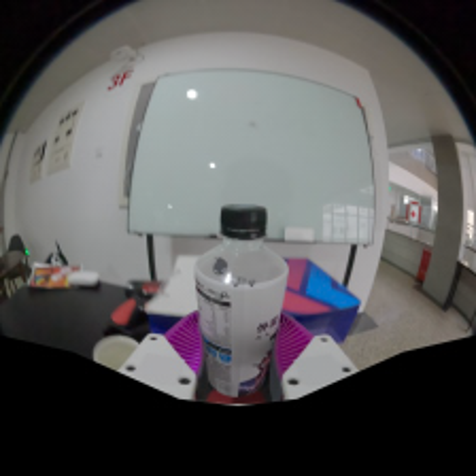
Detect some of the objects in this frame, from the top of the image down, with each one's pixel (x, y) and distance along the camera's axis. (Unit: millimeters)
whiteboard: [298, 149], 733 mm
blue and red box: [315, 298], 338 mm
red and black tool: [128, 317], 306 mm
white cup: [111, 353], 179 mm

